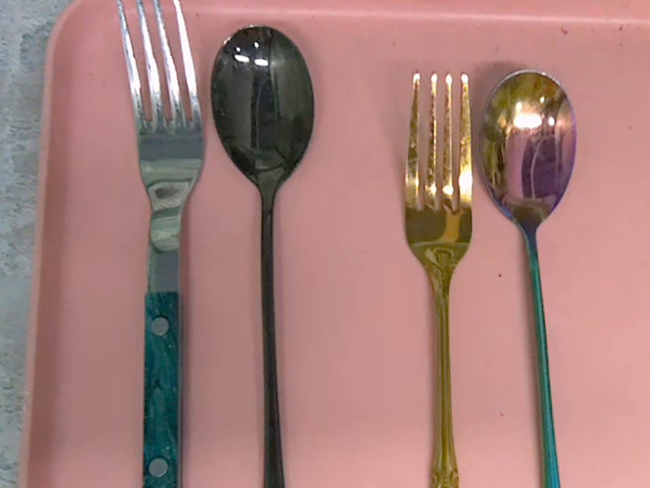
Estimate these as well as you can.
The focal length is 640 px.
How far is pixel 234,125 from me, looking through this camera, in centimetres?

26

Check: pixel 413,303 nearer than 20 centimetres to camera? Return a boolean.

false

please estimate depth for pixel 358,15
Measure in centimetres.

28

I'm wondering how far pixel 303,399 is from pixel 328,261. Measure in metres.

0.05

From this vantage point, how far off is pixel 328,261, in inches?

10

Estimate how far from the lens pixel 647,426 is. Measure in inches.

9

